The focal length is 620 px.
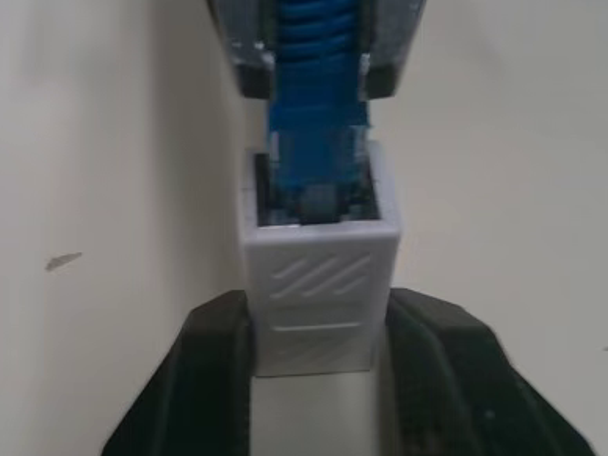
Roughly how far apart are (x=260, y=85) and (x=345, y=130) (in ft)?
0.037

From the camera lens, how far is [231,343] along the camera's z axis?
2.98 inches

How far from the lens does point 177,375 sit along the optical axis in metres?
0.070

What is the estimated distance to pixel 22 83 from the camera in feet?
0.484

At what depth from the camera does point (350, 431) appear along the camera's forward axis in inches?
3.69

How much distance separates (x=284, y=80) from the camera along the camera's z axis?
70 millimetres

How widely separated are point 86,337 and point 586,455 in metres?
0.077

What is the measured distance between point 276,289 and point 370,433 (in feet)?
0.096

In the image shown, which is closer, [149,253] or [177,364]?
[177,364]

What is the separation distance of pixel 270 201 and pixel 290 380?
0.034 metres

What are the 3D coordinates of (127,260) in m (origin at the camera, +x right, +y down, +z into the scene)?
(-0.033, 0.006, 0.113)

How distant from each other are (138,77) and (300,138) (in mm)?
90

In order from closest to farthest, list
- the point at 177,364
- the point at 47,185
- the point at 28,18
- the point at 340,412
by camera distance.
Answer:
the point at 177,364 < the point at 340,412 < the point at 47,185 < the point at 28,18

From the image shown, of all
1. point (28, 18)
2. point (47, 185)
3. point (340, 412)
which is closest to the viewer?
point (340, 412)

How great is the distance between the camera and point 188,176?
0.421ft

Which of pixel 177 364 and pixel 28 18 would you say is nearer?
pixel 177 364

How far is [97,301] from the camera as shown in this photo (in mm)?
108

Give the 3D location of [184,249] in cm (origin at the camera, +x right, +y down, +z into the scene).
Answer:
(-2.3, 0.4, 11.5)

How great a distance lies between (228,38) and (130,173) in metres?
0.068

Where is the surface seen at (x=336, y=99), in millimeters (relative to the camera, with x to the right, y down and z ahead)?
(4, -15, 72)

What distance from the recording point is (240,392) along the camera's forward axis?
0.071 m

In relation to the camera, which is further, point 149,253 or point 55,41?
point 55,41

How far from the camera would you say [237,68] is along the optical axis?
2.73 inches
